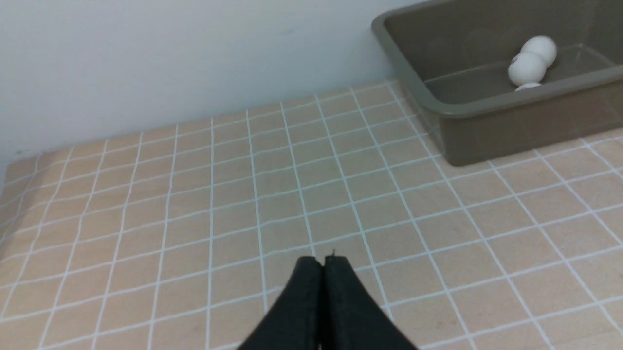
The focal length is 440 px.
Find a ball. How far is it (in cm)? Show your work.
Position in the image: (539, 45)
Opposite edges: (528, 40), (555, 56)
Size in pixels = sqrt((555 - 528)^2 + (56 - 40)^2) = 31 px
Physical size: about 3.6 cm
Distance from the camera = focal length * physical size / size in pixels = 440 * 3.6 / 31 = 51.1 cm
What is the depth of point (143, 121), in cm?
60.7
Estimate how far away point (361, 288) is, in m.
0.10
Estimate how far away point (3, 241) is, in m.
0.48
